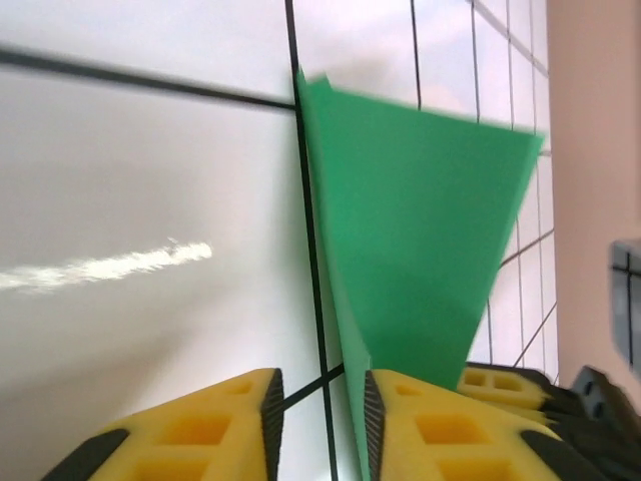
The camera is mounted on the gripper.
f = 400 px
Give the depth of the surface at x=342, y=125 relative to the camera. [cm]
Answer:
13
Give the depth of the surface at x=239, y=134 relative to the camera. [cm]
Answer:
12
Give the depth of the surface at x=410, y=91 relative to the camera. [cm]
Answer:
21
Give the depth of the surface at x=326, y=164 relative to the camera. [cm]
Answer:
14
